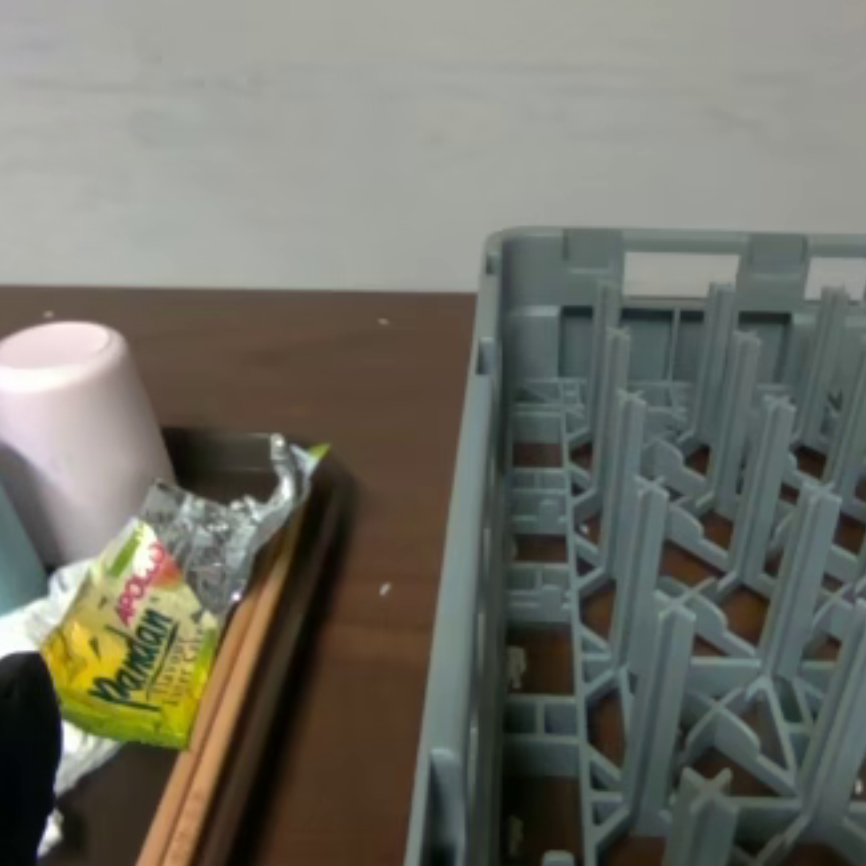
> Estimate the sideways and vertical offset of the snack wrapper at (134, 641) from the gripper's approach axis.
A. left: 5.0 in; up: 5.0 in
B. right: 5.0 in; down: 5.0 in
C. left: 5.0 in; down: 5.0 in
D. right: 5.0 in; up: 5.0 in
C.
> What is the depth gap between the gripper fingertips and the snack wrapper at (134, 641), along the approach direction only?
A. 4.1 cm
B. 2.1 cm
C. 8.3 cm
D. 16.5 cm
D.
